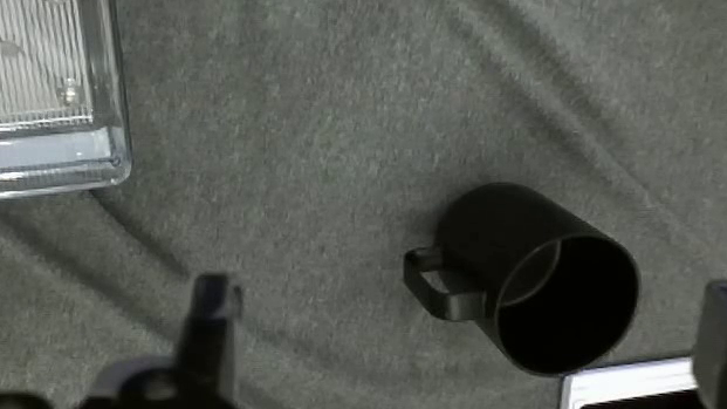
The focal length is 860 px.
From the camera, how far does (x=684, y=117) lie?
22.03 inches

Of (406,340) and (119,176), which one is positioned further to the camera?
(406,340)

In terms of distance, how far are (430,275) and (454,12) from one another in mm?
156

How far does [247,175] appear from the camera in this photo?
49.3 centimetres

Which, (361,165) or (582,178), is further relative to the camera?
(582,178)

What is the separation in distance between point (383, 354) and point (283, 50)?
20.9 centimetres

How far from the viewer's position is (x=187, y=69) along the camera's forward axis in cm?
46.4

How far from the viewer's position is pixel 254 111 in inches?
18.96

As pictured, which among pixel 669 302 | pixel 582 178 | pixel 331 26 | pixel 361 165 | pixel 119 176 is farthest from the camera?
pixel 669 302

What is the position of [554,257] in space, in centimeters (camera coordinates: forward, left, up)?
(52.5, -11.5, -3.2)

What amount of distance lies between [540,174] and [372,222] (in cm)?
11.1

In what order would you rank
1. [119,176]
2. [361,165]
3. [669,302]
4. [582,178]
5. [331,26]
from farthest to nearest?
1. [669,302]
2. [582,178]
3. [361,165]
4. [331,26]
5. [119,176]

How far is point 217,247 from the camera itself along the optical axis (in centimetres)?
50.2

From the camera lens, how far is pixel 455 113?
516mm

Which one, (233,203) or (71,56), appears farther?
(233,203)

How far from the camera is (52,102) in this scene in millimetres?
439

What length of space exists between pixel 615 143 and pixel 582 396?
0.592ft

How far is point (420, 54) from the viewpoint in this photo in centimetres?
49.8

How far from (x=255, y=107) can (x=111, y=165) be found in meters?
0.10

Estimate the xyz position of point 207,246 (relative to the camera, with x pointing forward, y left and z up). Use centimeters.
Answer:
(50.1, 9.2, -2.5)

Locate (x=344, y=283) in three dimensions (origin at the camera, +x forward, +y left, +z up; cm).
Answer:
(53.4, 1.2, -4.9)

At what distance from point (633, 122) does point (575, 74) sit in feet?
0.18

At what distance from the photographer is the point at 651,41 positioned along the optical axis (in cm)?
53.5
